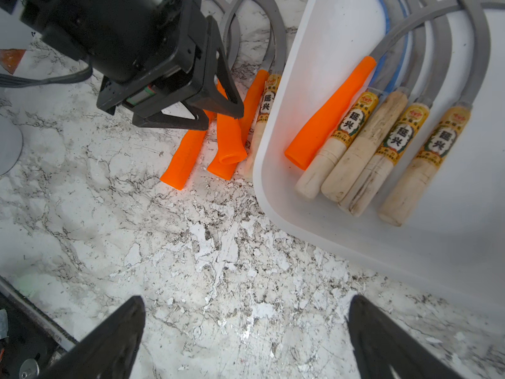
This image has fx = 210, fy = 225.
Prompt: Tell me how much farther the gripper must advance to line up with the white storage box @ column 465, row 250. I need it in cm. Answer in a sentence.
Response: The white storage box @ column 465, row 250 is 9.5 cm ahead.

Prompt: Is the white storage box @ column 465, row 250 to the gripper's left or to its right? Tell me briefly.
Response: Looks like right.

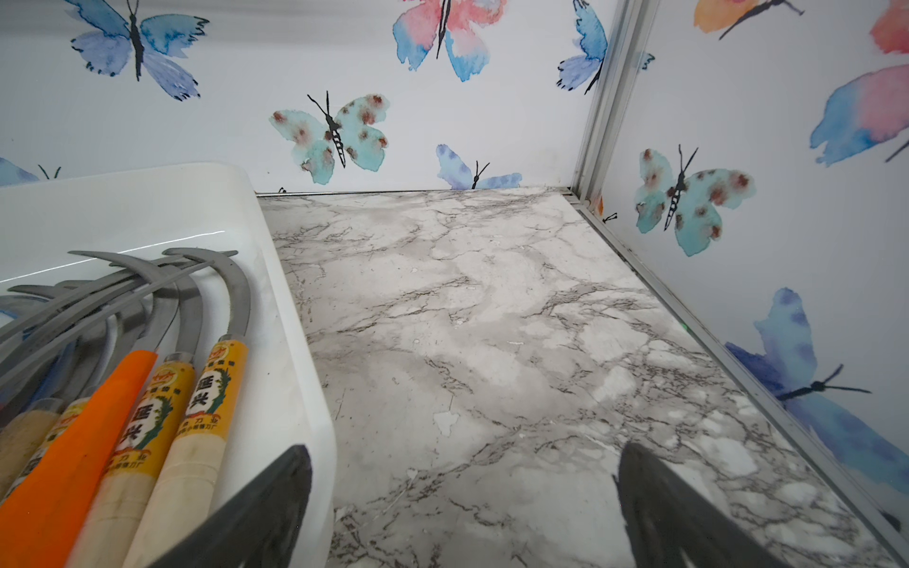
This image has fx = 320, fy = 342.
Prompt: Tell me how much farther the gripper must advance to line up with the white tray @ column 140, row 211. I need it in cm. Answer in a sentence.
Response: The white tray @ column 140, row 211 is 21.0 cm ahead.

Prompt: Is the white tray @ column 140, row 211 to the gripper's left or to its right? Tell me briefly.
Response: Looks like left.

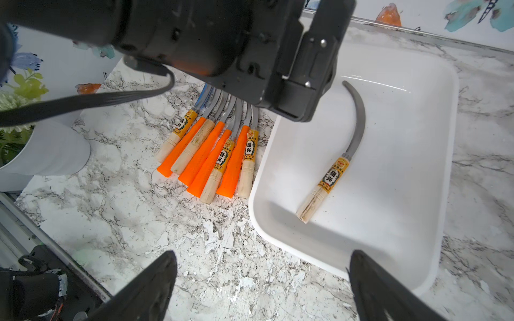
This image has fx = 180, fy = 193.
Prompt: Tell me how much farther the gripper must advance to line up with the white plastic storage tray @ column 381, row 213. I need it in cm. Answer in a sentence.
Response: The white plastic storage tray @ column 381, row 213 is 17.1 cm ahead.

Prompt: Is the white plastic storage tray @ column 381, row 213 to the gripper's left or to its right? Tell me briefly.
Response: Looks like right.

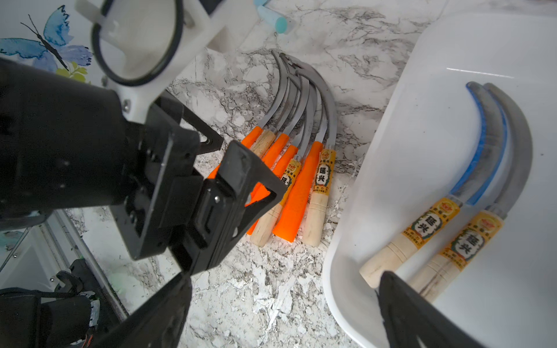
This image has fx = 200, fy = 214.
Prompt: Tell me how much farther the gripper must advance to line up with the white tray @ column 499, row 301. I need it in cm. Answer in a sentence.
Response: The white tray @ column 499, row 301 is 6.3 cm ahead.

Prompt: Is the white tray @ column 499, row 301 to the gripper's left or to its right? Tell me briefly.
Response: Looks like right.

